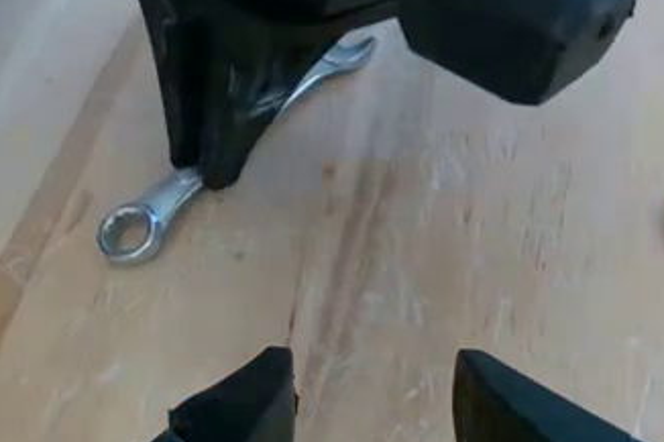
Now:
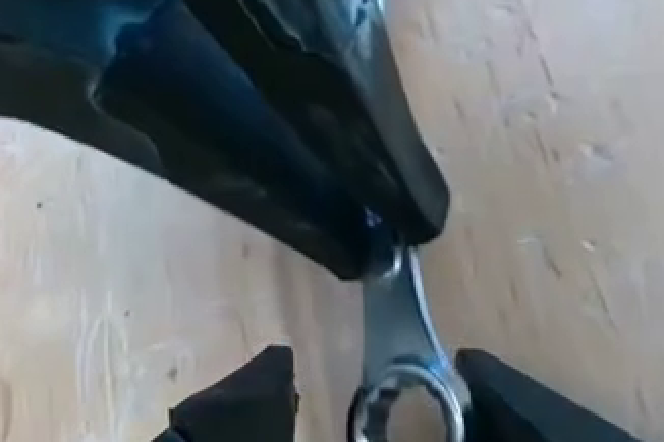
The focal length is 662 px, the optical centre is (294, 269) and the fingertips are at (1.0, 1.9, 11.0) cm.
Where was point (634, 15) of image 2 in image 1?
[620, 224]
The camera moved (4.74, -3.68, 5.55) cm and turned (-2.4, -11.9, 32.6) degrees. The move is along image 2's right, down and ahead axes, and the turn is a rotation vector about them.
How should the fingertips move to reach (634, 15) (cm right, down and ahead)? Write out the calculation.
Same point in image 1: (620, 224)
Lens distortion: small
Without the rotation = (620, 224) rotated by (2.4, 11.9, -32.6) degrees = (710, -44)
Shift in x = 710 - 634 = 76 px
Pixels from centre = 710 - 294 = 416 px
Depth = (focal length * move right - pixels from centre * move ahead) / shift = (662 * 4.74 - 416 * 5.55) / 76 = (3137.88 - 2308.8) / 76 = 829.08 / 76 = 10.9 cm
Right of the camera = (x - centre x) * depth / focal length = (634 - 294) * 10.9 / 662 = 5.6 cm
Down from the camera = (y - centre y) * depth / focal length = (15 - 269) * 10.9 / 662 = -4.2 cm
Offset = (right, down, depth) - fingertips = (5.6, -4.2, 10.9) - (1.0, 1.9, 11.0) = (4.6, -6.1, -0.1) cm
If I closed now, would that point be between the fingertips? no
